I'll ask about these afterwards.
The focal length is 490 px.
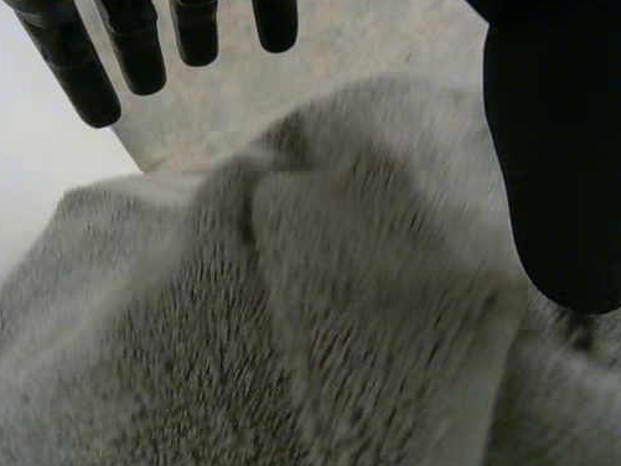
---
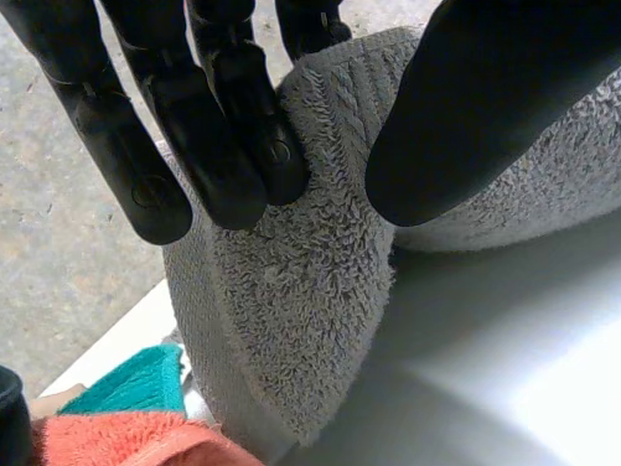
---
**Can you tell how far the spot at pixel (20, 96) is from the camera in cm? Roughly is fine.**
51 cm

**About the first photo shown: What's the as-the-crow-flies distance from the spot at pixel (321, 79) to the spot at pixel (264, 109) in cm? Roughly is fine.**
8 cm

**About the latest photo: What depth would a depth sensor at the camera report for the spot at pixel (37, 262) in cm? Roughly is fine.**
54 cm

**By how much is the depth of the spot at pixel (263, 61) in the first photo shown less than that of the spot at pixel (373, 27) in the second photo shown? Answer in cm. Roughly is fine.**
12 cm

